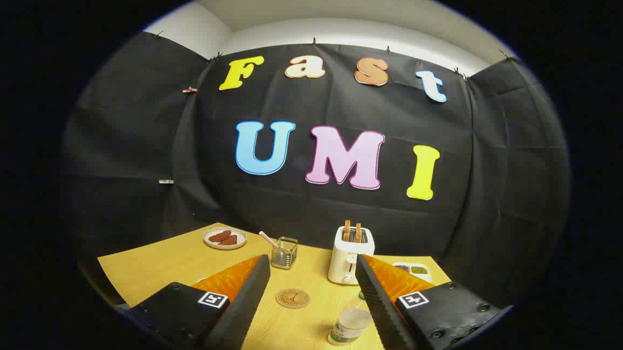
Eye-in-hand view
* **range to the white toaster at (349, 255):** 0.426 meters.
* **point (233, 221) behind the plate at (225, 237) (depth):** 0.231 meters.
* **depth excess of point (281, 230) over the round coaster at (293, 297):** 0.477 meters.
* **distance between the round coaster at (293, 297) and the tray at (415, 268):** 0.459 meters.
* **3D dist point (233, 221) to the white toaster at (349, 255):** 0.707 meters.
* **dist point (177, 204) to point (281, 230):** 0.747 meters.
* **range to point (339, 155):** 0.785 meters.
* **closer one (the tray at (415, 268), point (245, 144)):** The tray at (415, 268).
